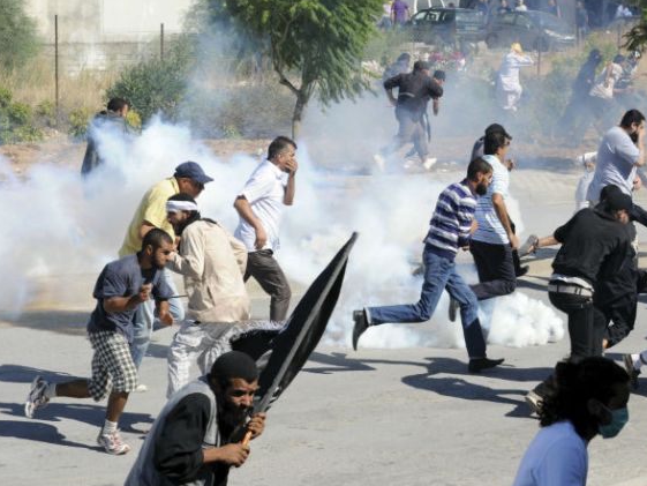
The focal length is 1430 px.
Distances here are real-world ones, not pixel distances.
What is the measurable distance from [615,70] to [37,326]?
15.4 m

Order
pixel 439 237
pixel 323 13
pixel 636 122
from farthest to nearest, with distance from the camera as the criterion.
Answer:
pixel 323 13
pixel 636 122
pixel 439 237

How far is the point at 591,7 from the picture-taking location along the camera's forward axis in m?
44.8

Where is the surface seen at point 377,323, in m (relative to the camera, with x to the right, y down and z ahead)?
(0.39, 0.58, 10.18)

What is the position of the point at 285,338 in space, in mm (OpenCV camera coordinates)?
(-135, 339, 5058)

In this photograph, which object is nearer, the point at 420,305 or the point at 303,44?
the point at 420,305

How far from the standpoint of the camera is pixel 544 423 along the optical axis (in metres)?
4.64

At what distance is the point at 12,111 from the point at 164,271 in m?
16.1

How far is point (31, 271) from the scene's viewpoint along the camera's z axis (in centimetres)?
1362

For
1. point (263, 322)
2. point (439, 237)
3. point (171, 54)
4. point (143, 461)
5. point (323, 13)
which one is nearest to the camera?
point (143, 461)

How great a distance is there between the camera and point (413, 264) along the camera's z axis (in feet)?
44.5

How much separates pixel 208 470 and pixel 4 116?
19.6 meters

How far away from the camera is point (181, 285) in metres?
13.3

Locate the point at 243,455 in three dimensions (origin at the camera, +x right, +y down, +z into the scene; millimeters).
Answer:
(-278, 741, 4980)

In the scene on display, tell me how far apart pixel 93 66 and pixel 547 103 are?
34.1ft

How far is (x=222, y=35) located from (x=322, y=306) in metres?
19.7

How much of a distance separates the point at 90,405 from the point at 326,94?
14050mm

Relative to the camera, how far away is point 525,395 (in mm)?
9501

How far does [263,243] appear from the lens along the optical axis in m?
10.1

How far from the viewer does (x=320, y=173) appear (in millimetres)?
20279

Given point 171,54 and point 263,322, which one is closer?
point 263,322

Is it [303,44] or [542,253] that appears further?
[303,44]

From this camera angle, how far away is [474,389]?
9.70m
